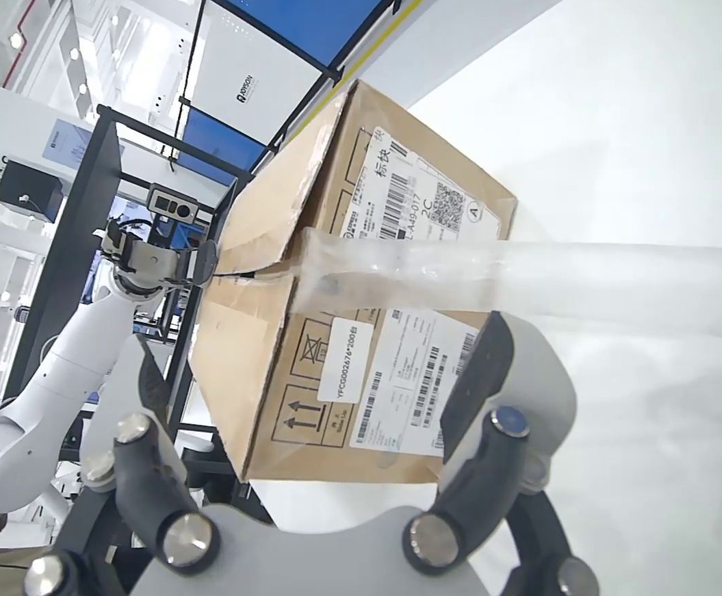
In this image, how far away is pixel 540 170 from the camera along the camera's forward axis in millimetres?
263

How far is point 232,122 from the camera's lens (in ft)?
10.300

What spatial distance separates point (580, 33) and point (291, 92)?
120.26 inches

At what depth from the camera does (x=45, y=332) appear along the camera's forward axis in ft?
2.103

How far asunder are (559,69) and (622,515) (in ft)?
1.034

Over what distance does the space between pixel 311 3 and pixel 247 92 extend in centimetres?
102.4

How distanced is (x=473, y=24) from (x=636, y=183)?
5.615 feet

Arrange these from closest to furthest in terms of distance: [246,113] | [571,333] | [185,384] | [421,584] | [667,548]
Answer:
[421,584] → [667,548] → [571,333] → [185,384] → [246,113]

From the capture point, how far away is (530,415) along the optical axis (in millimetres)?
81

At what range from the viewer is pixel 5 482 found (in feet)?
1.145

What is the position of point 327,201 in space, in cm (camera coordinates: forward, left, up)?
(18.4, 2.0, 5.1)

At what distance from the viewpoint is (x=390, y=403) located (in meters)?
0.218

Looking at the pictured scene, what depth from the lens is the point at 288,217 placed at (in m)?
0.199

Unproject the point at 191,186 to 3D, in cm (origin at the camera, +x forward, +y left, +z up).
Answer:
(358.3, 196.8, 124.1)

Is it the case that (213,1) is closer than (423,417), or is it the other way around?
(423,417)

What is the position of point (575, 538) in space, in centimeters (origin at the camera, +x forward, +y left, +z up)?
(17.9, -11.7, -13.2)

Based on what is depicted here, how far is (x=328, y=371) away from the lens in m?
0.192

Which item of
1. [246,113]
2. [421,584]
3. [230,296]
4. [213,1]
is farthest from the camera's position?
[246,113]

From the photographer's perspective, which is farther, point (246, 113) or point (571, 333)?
point (246, 113)

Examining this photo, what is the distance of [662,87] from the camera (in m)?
0.204

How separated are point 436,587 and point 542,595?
0.089ft

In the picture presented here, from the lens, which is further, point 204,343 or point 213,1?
point 213,1

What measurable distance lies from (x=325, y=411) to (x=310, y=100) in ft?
10.647
